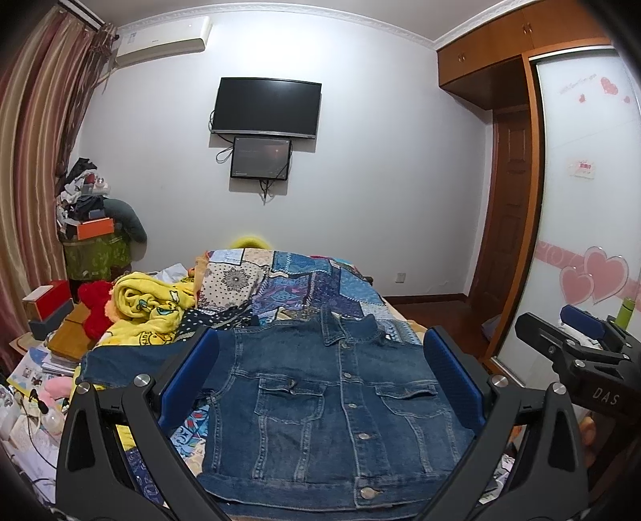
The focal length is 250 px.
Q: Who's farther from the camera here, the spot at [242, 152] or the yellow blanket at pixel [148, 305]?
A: the spot at [242, 152]
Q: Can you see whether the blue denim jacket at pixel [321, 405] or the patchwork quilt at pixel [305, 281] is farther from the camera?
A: the patchwork quilt
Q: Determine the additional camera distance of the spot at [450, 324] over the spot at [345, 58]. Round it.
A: 38 cm
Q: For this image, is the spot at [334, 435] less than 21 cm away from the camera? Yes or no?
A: no
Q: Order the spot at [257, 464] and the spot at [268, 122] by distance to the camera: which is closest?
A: the spot at [257, 464]
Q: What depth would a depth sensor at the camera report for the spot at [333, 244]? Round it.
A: 185 cm
